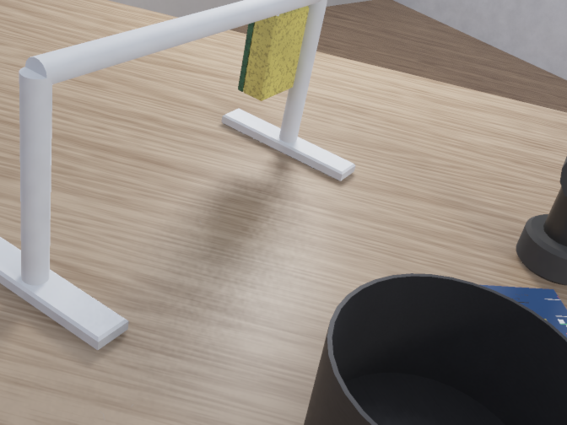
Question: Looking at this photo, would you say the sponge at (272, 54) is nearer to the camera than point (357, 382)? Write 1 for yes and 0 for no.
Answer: 0

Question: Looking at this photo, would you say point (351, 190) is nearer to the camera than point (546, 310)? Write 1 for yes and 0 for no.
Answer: 0

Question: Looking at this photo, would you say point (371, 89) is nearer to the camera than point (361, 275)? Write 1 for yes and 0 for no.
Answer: 0

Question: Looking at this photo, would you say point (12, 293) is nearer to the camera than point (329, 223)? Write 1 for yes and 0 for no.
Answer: 1

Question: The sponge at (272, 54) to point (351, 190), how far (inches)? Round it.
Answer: 7in.

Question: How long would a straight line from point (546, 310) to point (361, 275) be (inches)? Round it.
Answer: 6in.

